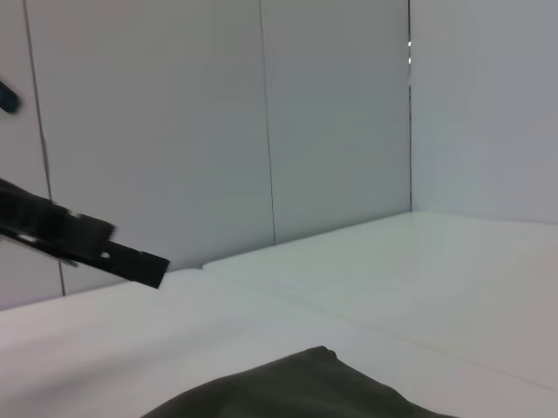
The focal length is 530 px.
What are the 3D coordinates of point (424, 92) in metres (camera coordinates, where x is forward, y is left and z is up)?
(1.161, -0.306, 0.258)

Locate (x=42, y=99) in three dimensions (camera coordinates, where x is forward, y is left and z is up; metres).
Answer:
(0.732, 0.332, 0.153)

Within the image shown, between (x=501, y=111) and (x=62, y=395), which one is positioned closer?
(x=62, y=395)

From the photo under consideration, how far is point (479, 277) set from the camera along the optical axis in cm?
72.9

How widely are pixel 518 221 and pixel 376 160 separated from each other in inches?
12.19

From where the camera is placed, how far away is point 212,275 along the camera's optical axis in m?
0.828

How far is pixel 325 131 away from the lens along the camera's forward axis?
1.059 metres

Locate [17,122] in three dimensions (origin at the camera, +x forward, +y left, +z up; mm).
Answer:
(717, 357, 119)

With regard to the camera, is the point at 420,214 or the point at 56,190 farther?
the point at 420,214

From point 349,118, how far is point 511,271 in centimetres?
47.7

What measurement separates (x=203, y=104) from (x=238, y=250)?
0.266m

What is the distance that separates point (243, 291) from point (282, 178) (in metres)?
0.325

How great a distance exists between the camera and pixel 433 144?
3.819ft

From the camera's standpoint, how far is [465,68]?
42.41 inches

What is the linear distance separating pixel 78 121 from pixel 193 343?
15.29 inches

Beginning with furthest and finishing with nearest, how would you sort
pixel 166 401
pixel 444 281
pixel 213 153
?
pixel 213 153 → pixel 444 281 → pixel 166 401

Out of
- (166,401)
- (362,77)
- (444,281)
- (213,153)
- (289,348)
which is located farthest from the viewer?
(362,77)

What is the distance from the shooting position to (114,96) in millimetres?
793

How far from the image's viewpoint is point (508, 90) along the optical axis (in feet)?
3.328

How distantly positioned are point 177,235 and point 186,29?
1.099 ft

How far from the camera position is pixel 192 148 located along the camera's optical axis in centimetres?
88.1

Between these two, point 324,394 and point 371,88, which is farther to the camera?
point 371,88

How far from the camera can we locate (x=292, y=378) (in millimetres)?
471
